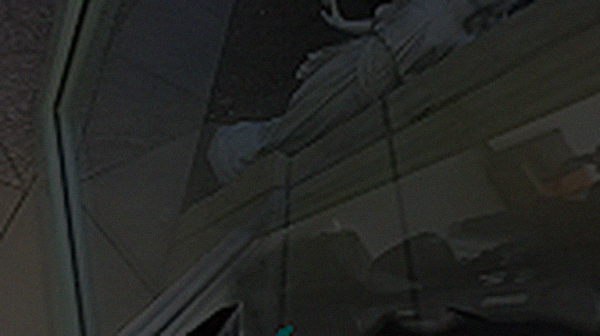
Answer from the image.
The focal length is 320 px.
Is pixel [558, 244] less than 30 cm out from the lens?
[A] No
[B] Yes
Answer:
[B] Yes
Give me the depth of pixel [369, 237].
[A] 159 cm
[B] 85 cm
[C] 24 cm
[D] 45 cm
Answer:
[C] 24 cm
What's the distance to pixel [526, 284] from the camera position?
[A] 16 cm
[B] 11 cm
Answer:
[A] 16 cm
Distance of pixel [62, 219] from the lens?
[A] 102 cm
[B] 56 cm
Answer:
[A] 102 cm
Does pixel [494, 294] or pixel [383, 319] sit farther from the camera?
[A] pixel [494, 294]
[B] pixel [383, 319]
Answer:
[B] pixel [383, 319]
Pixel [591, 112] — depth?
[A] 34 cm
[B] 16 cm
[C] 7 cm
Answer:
[B] 16 cm
